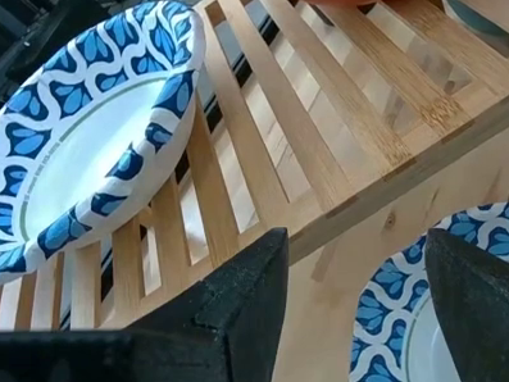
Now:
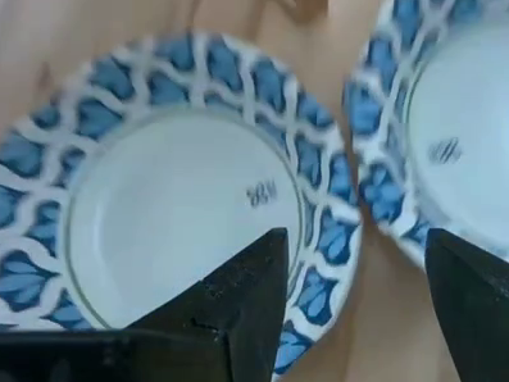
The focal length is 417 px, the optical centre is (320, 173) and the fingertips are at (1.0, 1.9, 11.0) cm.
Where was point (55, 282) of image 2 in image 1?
out of view
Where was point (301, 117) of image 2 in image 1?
out of view
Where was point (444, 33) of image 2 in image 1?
out of view
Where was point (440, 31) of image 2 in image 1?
out of view
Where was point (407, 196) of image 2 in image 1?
out of view
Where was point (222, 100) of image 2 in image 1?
out of view
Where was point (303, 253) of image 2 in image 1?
out of view
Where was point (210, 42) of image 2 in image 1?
out of view
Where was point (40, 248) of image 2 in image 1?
[392, 357]
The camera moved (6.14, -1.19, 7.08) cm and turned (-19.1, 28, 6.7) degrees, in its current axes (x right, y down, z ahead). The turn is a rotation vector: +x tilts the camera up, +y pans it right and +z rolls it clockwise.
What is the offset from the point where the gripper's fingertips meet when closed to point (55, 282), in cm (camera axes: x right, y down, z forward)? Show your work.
In image 1: out of view, so can't triangulate
Depth by eye ~ 21.5 cm
Right of the camera ~ -13.8 cm
Down from the camera ~ 5.7 cm
From the fingertips = (right, down, depth) - fingertips = (-13.8, 5.7, 21.5) - (1.0, 1.9, 11.0) = (-14.8, 3.8, 10.5) cm
Is that point where the fingertips would close? no
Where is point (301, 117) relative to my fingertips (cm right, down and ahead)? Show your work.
In image 1: out of view, so can't triangulate
Depth by eye ~ 21.0 cm
Right of the camera = (x - centre x) * depth / focal length = (301 - 320) * 21.0 / 417 = -1.0 cm
Down from the camera = (y - centre y) * depth / focal length = (117 - 173) * 21.0 / 417 = -2.8 cm
From the fingertips = (right, down, depth) - fingertips = (-1.0, -2.8, 21.0) - (1.0, 1.9, 11.0) = (-2.0, -4.7, 10.0) cm
Is that point where the fingertips would close? no
